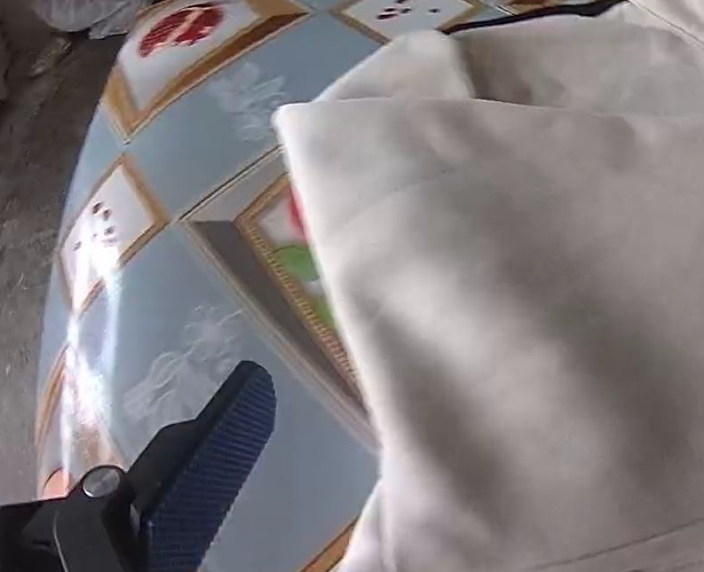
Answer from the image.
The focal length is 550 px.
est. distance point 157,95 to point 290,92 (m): 0.082
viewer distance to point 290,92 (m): 0.257
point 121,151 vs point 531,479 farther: point 121,151
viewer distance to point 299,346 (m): 0.193
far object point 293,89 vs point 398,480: point 293,89
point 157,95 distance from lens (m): 0.277
